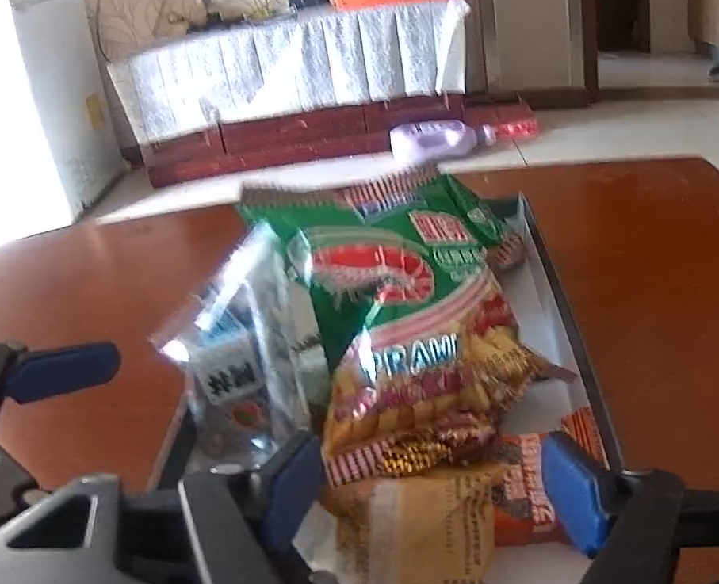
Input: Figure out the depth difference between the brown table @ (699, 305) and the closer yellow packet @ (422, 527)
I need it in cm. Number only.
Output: 13.8
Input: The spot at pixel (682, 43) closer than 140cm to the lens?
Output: no
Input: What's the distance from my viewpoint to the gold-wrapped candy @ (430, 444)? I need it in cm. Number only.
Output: 20.9
